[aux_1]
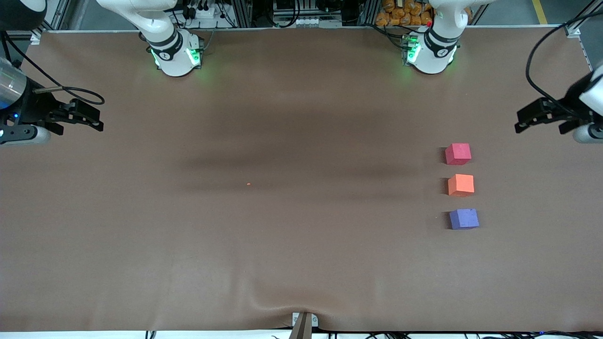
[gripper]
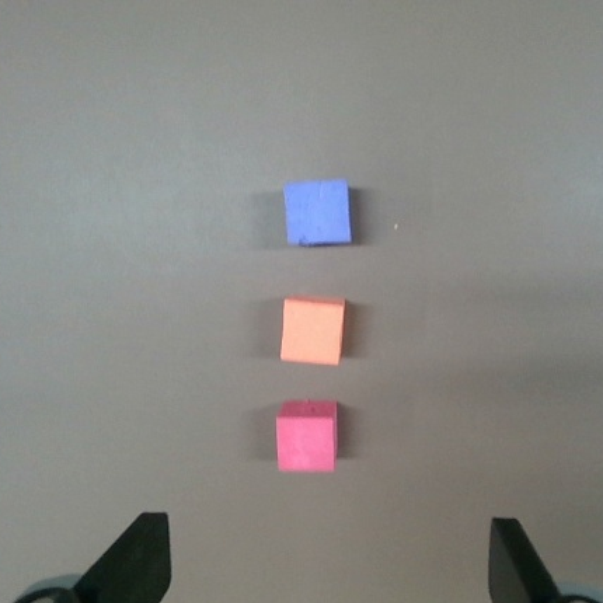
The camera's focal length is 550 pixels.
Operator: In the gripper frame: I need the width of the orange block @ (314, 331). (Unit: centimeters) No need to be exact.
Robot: 6 cm
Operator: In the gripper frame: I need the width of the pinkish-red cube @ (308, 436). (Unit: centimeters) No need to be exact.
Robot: 7 cm
